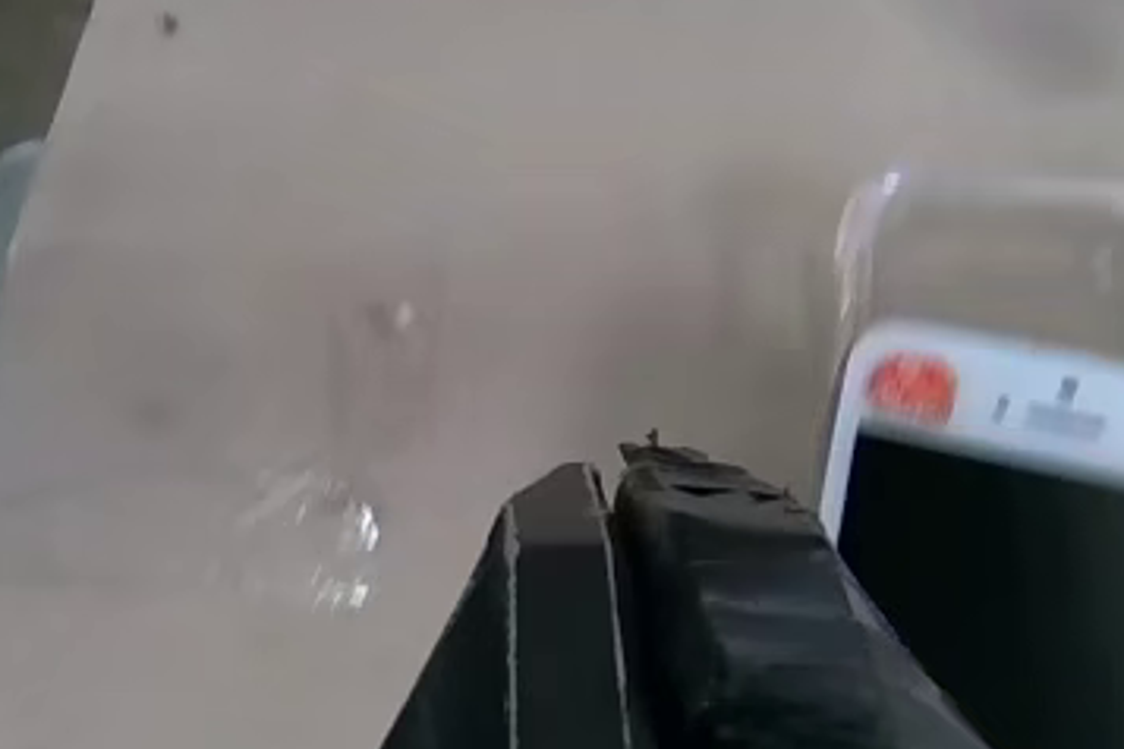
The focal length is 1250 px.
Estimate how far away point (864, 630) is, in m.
0.07
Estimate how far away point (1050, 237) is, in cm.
18.4
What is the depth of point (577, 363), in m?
0.18
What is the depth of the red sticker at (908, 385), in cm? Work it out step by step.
True span ~ 1.1 cm
Edges: (869, 377), (956, 395)
Span in pixels = sqrt((956 - 869)**2 + (395 - 377)**2) = 89 px
Distance from the camera = focal length * true span / span in pixels = 1250 * 1.1 / 89 = 15.4 cm
